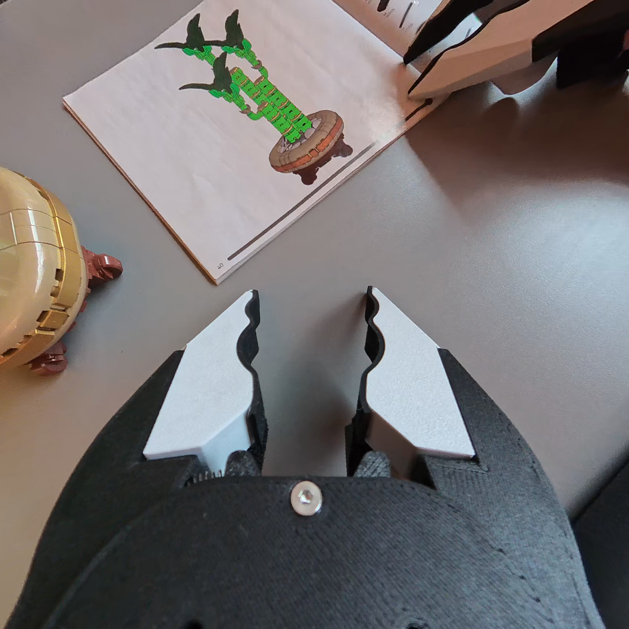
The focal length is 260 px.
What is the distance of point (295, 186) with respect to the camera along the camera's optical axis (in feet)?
0.552

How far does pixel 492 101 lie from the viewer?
0.175m

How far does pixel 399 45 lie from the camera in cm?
18.4

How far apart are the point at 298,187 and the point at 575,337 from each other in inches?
7.15

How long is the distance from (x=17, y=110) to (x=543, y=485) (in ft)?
1.103

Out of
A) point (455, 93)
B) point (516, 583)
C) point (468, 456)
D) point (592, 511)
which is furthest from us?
point (455, 93)

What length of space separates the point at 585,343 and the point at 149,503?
8.07 inches

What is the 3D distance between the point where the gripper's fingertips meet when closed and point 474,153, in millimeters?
137

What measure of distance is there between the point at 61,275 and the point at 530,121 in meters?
0.278

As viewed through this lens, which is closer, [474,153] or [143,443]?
[143,443]

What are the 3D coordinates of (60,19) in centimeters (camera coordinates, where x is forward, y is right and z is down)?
(19.8, -19.0, -22.1)

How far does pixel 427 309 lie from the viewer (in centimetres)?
15.2

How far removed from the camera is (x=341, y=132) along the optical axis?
17.4cm

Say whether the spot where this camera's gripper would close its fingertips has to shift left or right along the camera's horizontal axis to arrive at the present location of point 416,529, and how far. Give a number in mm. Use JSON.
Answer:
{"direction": "right", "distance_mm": 18}

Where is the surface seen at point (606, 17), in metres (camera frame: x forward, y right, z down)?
(0.112, 0.123, -0.126)

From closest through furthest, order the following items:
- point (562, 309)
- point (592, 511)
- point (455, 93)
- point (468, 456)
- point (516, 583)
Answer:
point (516, 583), point (468, 456), point (592, 511), point (562, 309), point (455, 93)

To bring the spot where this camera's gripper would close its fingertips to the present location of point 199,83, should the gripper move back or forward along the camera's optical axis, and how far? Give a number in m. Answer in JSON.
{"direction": "forward", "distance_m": 0.032}

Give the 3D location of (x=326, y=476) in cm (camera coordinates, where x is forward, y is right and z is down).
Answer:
(13.7, 0.6, 8.4)

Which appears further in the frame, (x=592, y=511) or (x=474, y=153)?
(x=474, y=153)

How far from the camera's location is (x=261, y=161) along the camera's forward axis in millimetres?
172

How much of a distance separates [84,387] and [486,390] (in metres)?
0.222

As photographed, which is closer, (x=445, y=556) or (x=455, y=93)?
(x=445, y=556)

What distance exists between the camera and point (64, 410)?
14.5 cm

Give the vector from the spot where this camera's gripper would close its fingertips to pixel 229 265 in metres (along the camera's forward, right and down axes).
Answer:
(0.006, -0.051, -0.015)

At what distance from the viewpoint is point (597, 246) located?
15.5 cm

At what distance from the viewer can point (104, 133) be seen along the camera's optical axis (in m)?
0.179
